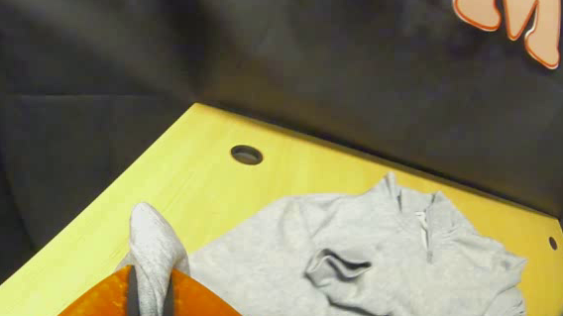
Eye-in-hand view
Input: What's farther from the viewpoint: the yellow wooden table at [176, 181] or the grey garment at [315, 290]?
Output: The farther one is the yellow wooden table.
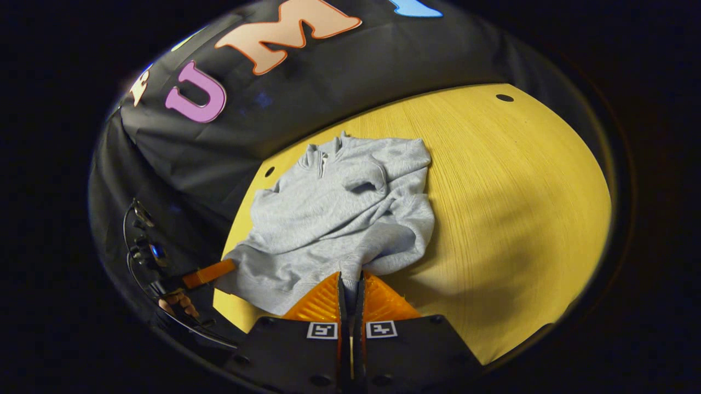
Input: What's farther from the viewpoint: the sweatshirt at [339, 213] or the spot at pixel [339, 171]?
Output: The farther one is the spot at pixel [339, 171].
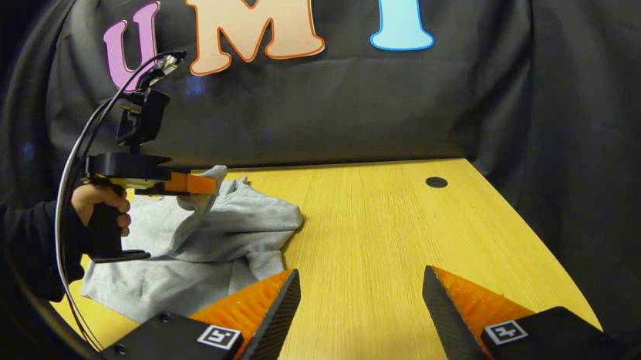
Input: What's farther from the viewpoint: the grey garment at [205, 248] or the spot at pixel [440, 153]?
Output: The farther one is the spot at pixel [440, 153].
